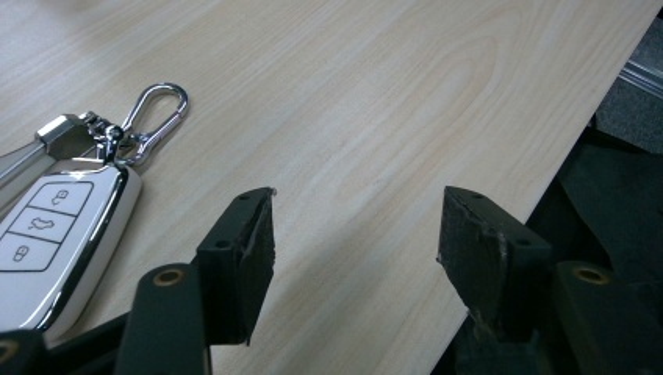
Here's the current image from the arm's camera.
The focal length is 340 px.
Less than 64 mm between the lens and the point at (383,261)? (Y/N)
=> N
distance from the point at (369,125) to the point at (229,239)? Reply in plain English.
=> The 3D distance between the point at (369,125) and the point at (229,239) comes to 105 mm.
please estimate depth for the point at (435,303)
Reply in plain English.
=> Looking through the camera, the point at (435,303) is about 128 mm away.
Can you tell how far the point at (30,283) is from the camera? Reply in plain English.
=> Measured from the camera, the point at (30,283) is 112 mm away.
